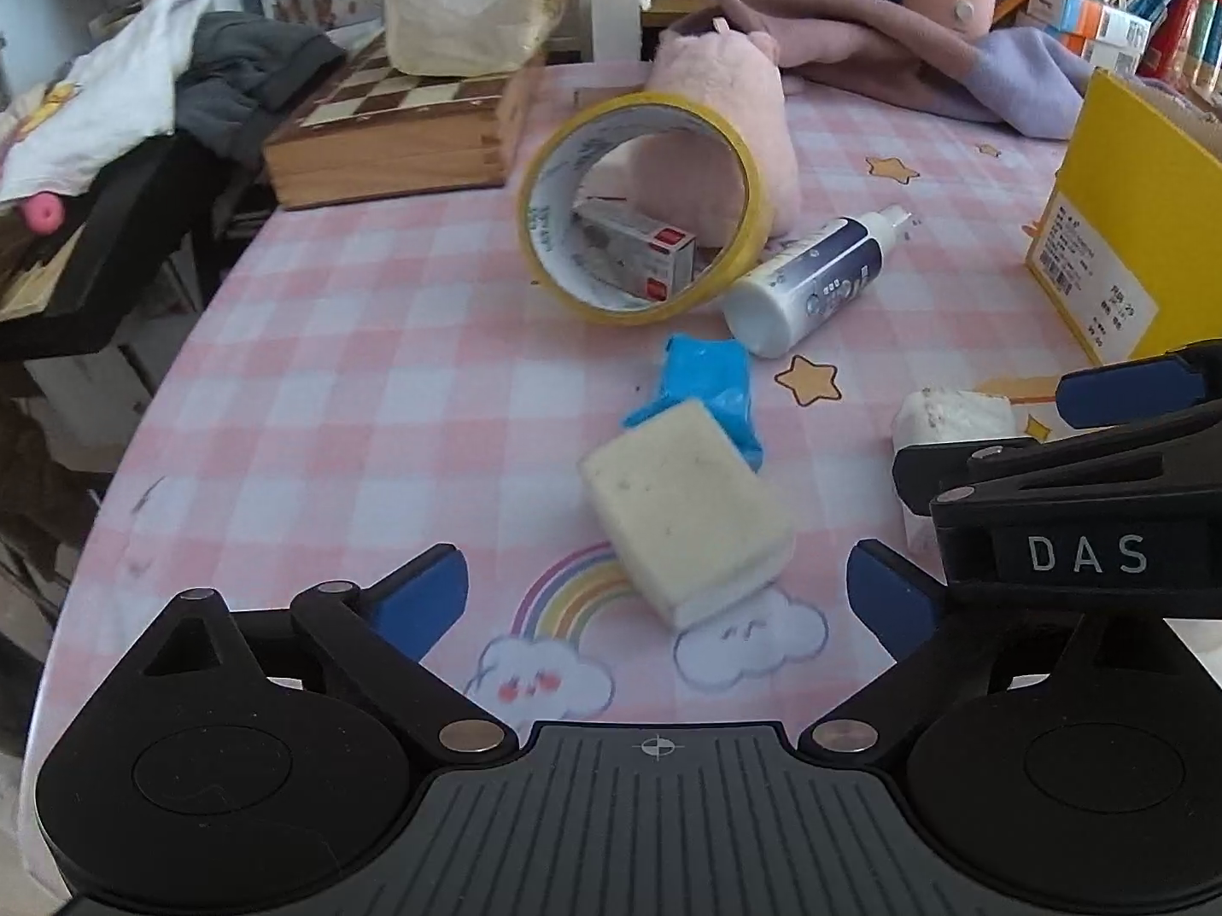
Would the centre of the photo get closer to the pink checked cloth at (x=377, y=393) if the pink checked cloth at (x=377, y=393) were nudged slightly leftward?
No
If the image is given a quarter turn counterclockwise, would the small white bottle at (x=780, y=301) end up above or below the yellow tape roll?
Above
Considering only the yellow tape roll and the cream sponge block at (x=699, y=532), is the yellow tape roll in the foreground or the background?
The background
